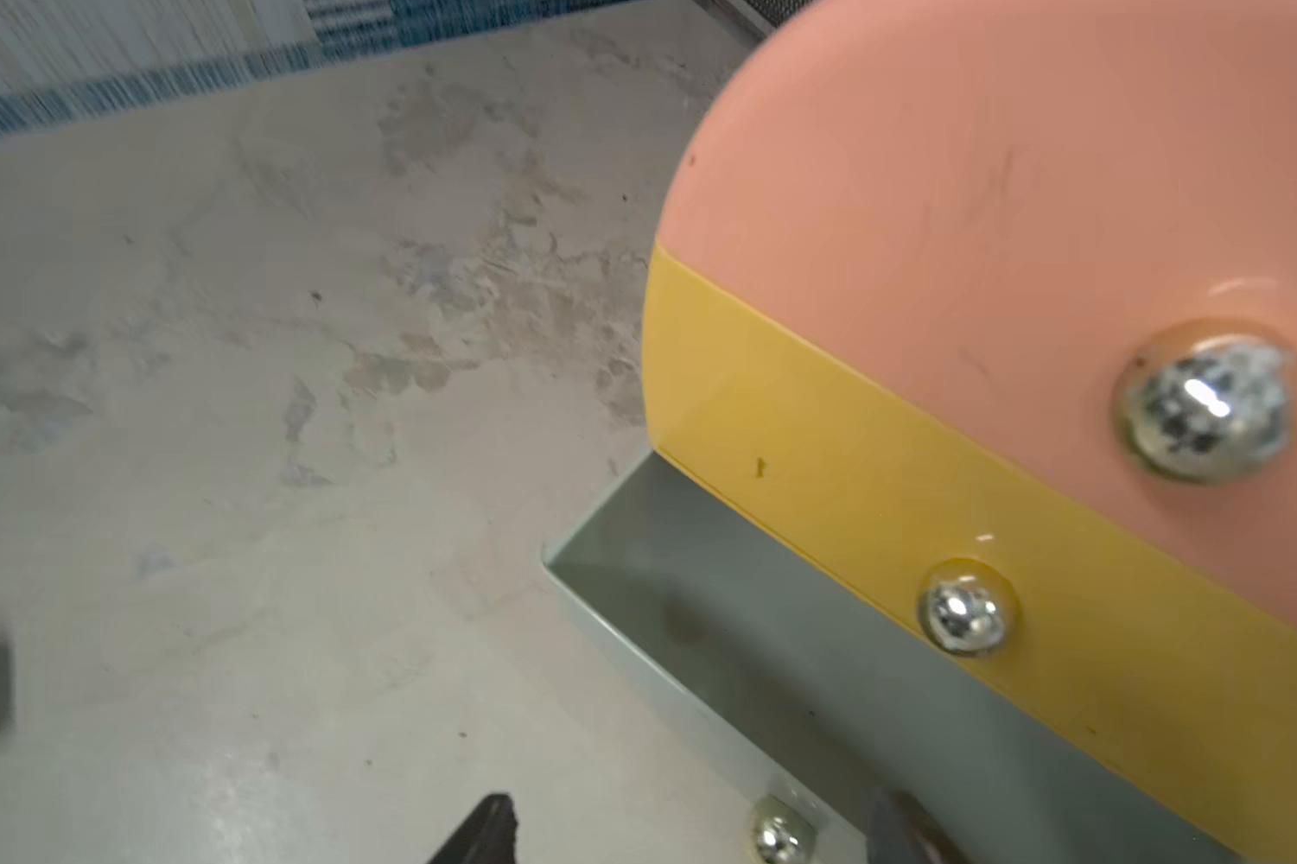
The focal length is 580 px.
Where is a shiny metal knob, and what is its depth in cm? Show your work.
Pixel: (1206, 401)
Edges: (1209, 320), (1209, 485)
Apparent size = 485 − 320 = 165 px
Real size ≈ 2.2 cm
Depth = focal length × real size ÷ apparent size = 580 × 2.2 ÷ 165 = 7.7 cm
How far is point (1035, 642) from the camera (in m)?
0.13
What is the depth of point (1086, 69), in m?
0.07
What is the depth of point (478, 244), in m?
0.40
